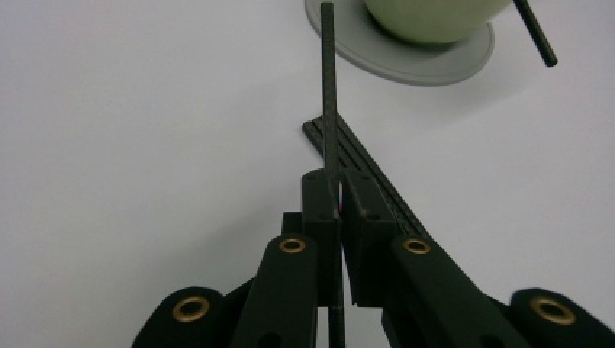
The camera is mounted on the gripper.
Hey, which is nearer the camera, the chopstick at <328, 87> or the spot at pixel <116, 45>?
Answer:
chopstick at <328, 87>
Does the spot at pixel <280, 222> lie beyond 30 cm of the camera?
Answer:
no
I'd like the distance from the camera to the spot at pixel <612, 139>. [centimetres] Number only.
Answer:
23.0
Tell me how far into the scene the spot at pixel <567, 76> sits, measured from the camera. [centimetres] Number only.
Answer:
25.6
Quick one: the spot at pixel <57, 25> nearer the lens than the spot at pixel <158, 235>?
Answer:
no
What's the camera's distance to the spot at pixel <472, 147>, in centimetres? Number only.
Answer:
20.6
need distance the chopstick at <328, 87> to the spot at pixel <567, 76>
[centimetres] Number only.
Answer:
25.3
